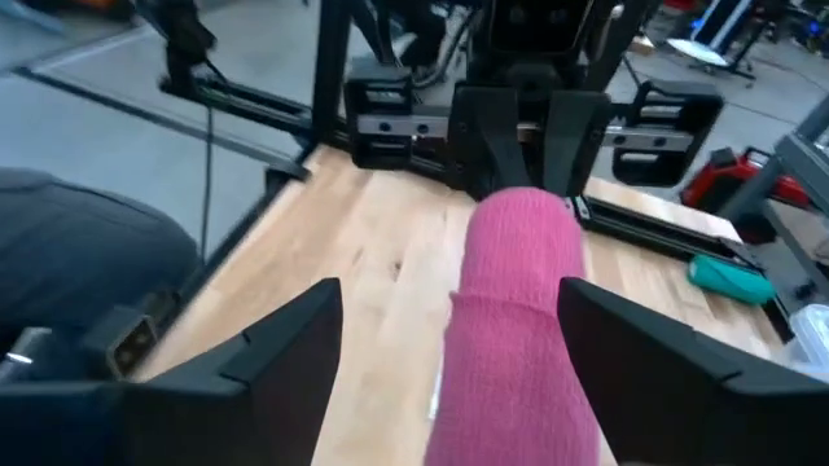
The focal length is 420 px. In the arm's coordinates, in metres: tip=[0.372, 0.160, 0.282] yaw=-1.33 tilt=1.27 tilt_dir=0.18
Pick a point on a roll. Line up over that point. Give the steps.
Roll: pixel (520, 322)
Spot straight below the gripper: below the picture
Offset right in the picture ≈ 0.023 m
Offset up in the picture ≈ 0.004 m
Picture right, in the arm's axes = (cos(yaw), sin(yaw)) = (cos(-1.33), sin(-1.33)) = (0.238, -0.971)
Picture up, in the arm's axes = (-sin(yaw), cos(yaw)) = (0.971, 0.238)
Move = offset right × picture right + offset up × picture up = 0.023 × (0.238, -0.971) + 0.004 × (0.971, 0.238) = (0.009, -0.021) m
New position = tip + move = (0.372, 0.160) + (0.009, -0.021) = (0.381, 0.139) m
Length of the move = √(0.009² + (-0.021)²) = 0.023 m
Lined up to begin with (within 0.02 m)? 0.023 ≥ 0.02, so no
